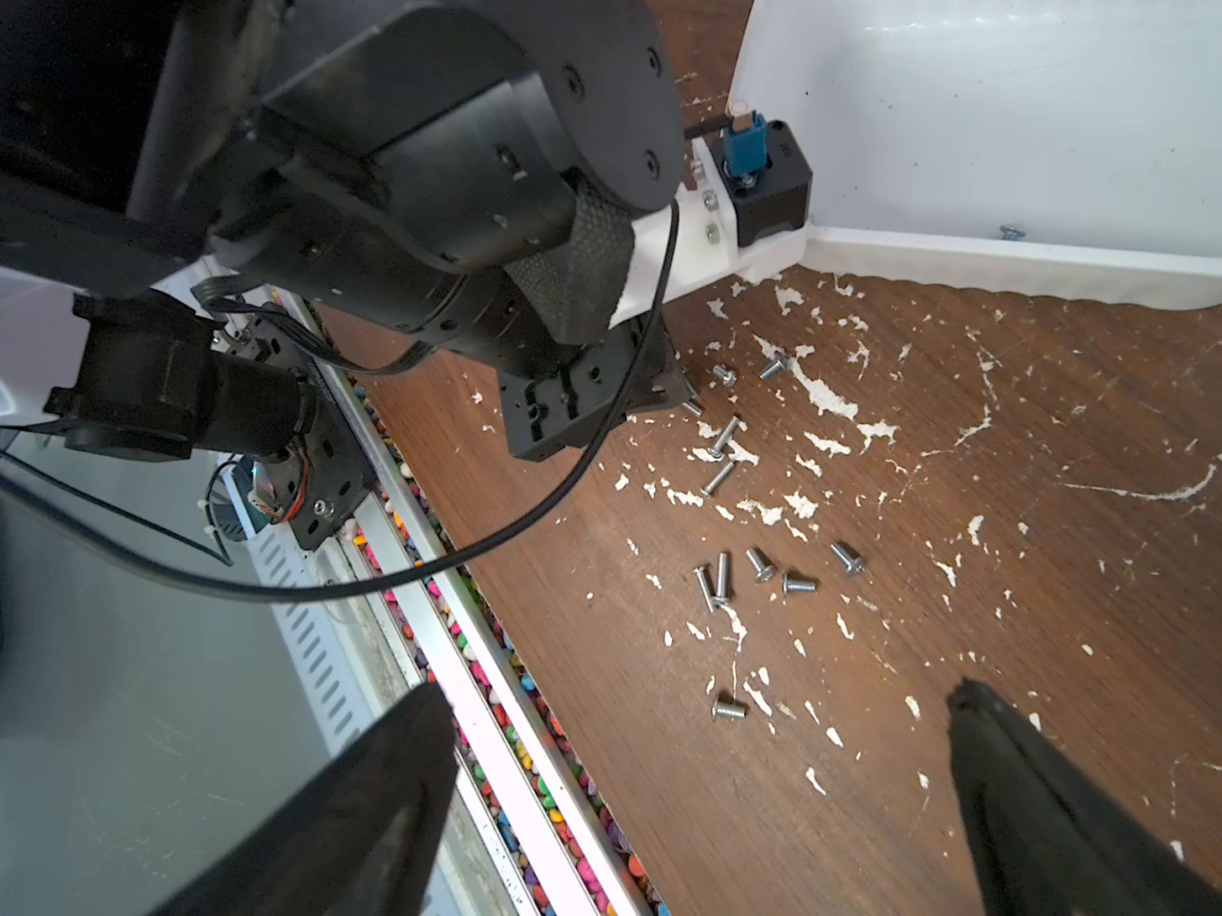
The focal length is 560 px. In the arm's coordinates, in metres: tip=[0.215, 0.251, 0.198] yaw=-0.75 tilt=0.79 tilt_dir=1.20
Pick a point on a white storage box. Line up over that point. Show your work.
White storage box: pixel (1163, 88)
Going straight down, the gripper lands at: (835, 616)
Offset right in the picture: about 0.162 m
Offset up in the picture: about 0.224 m
Picture right, in the arm's axes = (cos(yaw), sin(yaw)) = (cos(-0.75), sin(-0.75)) = (0.732, -0.682)
Picture up, in the arm's axes = (-sin(yaw), cos(yaw)) = (0.682, 0.732)
Move = offset right * picture right + offset up * picture up = 0.162 * (0.732, -0.682) + 0.224 * (0.682, 0.732) = (0.271, 0.053) m
Target = tip + move = (0.215, 0.251) + (0.271, 0.053) = (0.486, 0.304) m
Length of the move = sqrt(0.271^2 + 0.053^2) = 0.276 m
Lined up to begin with (within 0.02 m)? 0.276 >= 0.02, so no
